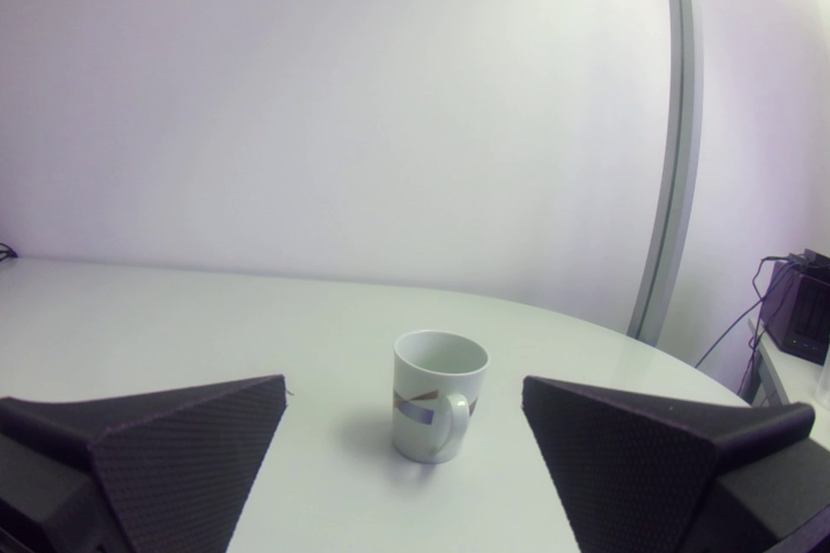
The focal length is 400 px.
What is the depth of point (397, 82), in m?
0.693
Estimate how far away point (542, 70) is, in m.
0.704
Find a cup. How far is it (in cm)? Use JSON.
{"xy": [441, 360], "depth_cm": 36.3}
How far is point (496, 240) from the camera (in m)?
0.813
